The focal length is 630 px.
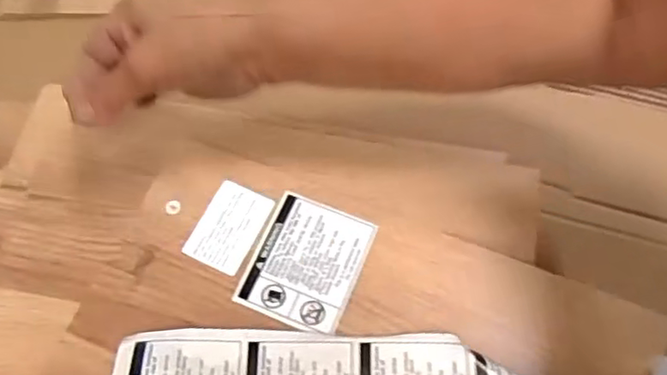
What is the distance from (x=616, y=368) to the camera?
38.9 centimetres

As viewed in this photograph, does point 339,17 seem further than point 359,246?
No

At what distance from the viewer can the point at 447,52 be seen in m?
0.347

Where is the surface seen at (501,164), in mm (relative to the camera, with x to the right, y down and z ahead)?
(122, -17, 458)

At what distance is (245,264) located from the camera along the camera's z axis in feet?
1.383

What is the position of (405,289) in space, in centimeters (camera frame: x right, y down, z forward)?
(4.7, 6.8, 41.4)

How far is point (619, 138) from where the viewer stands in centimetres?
48.1

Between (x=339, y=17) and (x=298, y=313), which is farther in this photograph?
(x=298, y=313)

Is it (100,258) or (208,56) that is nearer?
(208,56)

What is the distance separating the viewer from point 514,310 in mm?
407

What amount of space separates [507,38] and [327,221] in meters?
0.172

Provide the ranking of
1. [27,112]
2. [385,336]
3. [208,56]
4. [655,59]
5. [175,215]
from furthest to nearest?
1. [27,112]
2. [175,215]
3. [385,336]
4. [208,56]
5. [655,59]

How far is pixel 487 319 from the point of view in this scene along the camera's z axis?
404mm

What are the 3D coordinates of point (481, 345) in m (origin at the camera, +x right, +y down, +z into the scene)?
(0.094, 0.100, 0.398)

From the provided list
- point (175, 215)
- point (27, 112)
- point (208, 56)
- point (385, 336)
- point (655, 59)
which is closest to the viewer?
point (655, 59)

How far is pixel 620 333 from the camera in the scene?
1.306ft

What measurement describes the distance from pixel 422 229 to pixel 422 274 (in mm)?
32

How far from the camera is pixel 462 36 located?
34.2 centimetres

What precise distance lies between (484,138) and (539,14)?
0.153 meters

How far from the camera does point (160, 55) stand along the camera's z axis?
33.6 cm

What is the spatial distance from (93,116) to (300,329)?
183mm

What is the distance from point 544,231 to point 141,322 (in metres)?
0.279

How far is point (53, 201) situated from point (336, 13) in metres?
0.250
